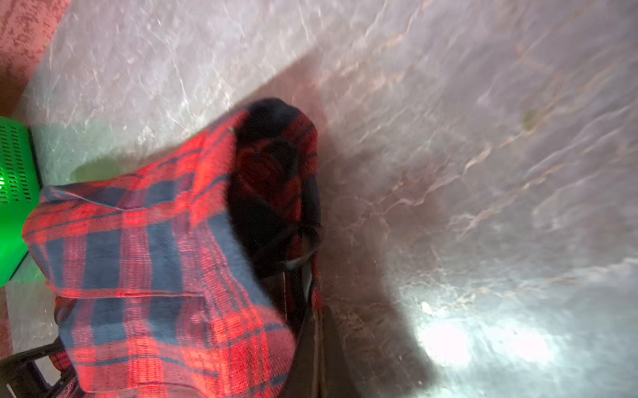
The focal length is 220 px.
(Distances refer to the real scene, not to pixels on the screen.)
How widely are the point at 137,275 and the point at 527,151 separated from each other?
9.42 inches

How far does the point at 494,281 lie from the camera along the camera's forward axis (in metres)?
0.11

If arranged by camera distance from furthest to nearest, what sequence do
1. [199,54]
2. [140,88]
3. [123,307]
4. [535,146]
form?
[140,88], [199,54], [123,307], [535,146]

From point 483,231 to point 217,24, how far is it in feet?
0.76

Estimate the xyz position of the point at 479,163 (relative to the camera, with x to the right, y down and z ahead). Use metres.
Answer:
(0.080, -0.014, 0.109)

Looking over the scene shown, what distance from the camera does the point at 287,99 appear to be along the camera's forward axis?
6.16 inches

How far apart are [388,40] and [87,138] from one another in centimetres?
38.2

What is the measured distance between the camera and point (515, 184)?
0.338 ft

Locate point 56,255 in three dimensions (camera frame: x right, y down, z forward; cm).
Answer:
(-21.1, 4.8, 18.3)

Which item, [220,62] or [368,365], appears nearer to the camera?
[368,365]

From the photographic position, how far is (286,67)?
0.16 m

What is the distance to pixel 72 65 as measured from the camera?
0.31 meters

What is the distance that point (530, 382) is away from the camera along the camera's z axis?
0.10 meters

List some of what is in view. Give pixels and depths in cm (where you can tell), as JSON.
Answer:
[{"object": "green perforated basket", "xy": [14, 173]}, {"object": "plaid skirt", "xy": [138, 241], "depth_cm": 15.6}]

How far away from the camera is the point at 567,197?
9.6cm

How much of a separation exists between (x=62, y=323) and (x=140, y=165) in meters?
0.14

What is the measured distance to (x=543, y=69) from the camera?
0.10 metres

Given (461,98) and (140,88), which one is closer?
(461,98)
